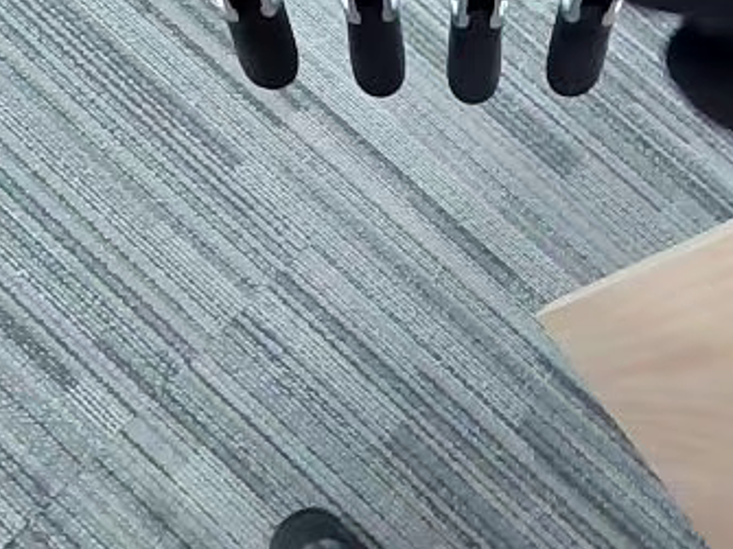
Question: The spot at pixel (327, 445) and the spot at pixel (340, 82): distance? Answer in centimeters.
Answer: About 29.8 centimeters

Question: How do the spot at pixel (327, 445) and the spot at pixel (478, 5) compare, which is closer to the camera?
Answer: The spot at pixel (478, 5)

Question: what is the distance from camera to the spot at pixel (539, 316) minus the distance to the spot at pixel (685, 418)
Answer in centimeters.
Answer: About 12.8 centimeters

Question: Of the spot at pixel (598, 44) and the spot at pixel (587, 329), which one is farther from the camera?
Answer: The spot at pixel (587, 329)

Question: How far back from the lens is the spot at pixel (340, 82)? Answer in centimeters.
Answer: About 57.0 centimeters

